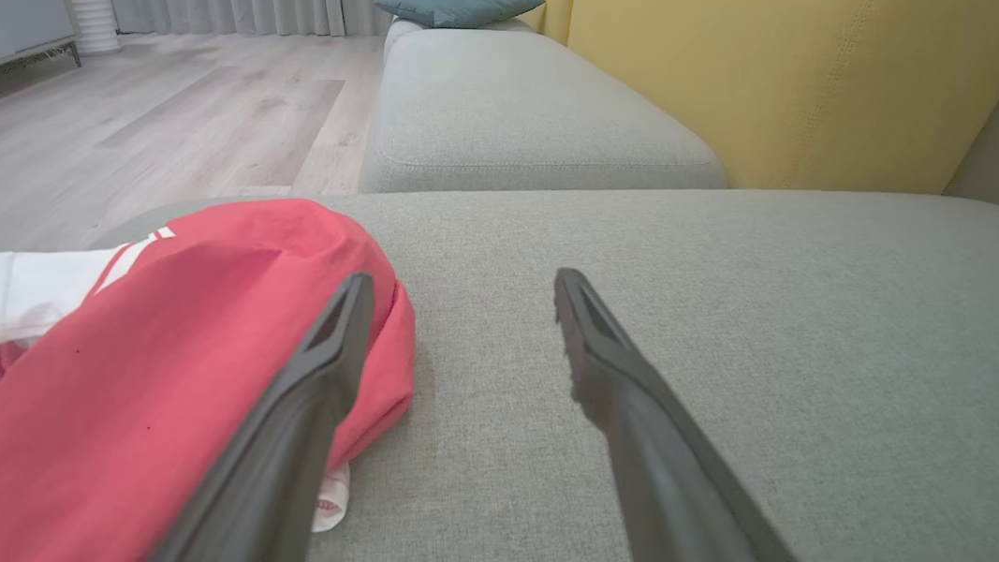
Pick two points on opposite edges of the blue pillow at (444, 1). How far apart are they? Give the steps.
Physical size ≈ 64.4 cm
Edge pixels: (374, 1), (543, 1)
Size in the image = 543 - 374 = 169 px
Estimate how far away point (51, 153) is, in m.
1.435
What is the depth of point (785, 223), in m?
0.427
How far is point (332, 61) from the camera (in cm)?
264.5
